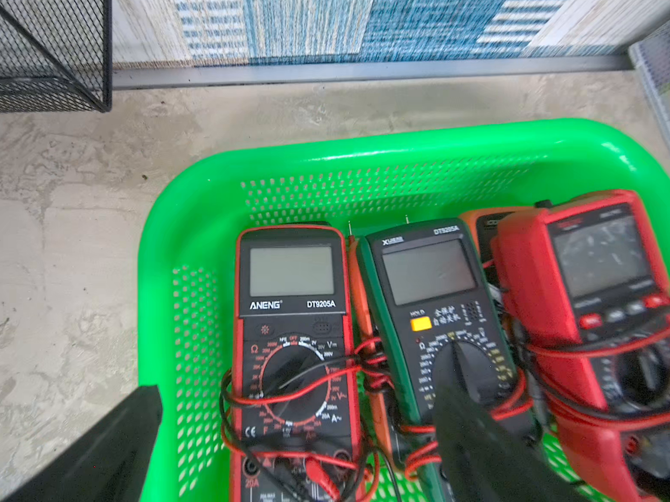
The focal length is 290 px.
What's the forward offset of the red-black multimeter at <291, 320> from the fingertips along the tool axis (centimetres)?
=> It's 9.0 centimetres.
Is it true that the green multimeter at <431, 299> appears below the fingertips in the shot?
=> No.
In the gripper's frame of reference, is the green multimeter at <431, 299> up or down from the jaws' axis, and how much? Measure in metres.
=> The gripper should go 0.036 metres down.
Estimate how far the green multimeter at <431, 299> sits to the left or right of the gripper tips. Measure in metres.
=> Something like 0.090 metres right.
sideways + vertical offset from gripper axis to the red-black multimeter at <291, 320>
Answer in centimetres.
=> Go 0.5 centimetres left and 5.0 centimetres down.
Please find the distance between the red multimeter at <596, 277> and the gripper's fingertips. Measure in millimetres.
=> Close to 192 millimetres.
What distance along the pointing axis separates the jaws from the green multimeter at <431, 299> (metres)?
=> Estimated 0.094 metres.
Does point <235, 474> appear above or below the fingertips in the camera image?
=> In the camera image, point <235, 474> is below the fingertips.
